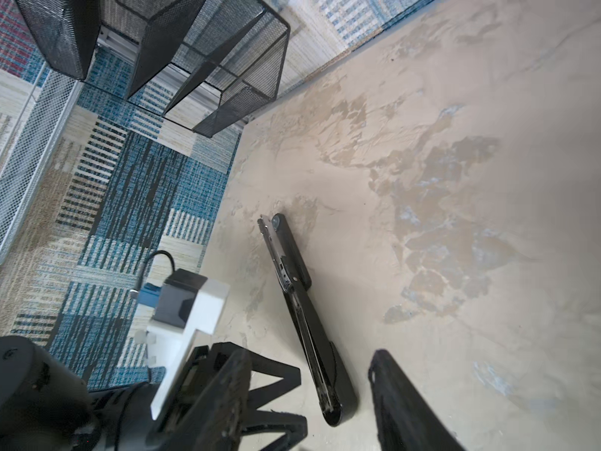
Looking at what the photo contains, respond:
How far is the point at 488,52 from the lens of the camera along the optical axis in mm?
225

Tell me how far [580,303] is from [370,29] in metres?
0.414

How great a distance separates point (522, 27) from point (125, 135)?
29.75 inches

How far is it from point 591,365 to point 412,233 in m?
0.133

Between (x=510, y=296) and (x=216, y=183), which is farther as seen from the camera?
(x=216, y=183)

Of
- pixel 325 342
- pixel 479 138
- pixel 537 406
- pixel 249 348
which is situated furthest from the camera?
pixel 249 348

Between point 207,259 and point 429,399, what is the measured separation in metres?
0.578

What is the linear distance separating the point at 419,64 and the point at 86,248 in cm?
74.5

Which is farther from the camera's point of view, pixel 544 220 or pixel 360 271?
pixel 360 271

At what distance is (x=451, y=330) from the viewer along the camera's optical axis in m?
0.190

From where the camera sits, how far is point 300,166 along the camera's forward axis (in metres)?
0.428

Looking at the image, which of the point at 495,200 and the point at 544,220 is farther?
the point at 495,200

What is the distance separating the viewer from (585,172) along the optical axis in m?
0.154

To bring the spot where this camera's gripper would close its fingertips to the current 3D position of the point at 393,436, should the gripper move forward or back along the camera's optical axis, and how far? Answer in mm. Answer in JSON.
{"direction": "back", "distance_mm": 19}

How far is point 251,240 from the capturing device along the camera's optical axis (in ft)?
1.621

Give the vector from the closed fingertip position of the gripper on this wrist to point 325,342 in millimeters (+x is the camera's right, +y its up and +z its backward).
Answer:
(24, -64, -170)

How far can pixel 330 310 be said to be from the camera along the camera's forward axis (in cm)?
29.0

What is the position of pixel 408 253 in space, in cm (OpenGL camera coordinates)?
(10.1, -2.4, -23.4)

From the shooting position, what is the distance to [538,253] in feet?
0.530

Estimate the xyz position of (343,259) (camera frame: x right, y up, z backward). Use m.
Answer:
(0.051, -0.037, -0.295)

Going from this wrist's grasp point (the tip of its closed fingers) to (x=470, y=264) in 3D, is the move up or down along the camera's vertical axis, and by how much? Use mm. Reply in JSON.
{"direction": "up", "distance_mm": 21}

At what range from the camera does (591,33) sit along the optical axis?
170 mm

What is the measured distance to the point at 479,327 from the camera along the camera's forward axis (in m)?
0.176

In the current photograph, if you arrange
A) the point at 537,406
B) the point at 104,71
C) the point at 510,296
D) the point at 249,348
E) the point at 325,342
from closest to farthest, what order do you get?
the point at 537,406 < the point at 510,296 < the point at 325,342 < the point at 249,348 < the point at 104,71

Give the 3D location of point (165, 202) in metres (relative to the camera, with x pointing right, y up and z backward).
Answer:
(-0.360, 0.059, -0.696)

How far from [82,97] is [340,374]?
2.466 feet

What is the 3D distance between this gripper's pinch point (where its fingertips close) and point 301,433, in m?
0.139
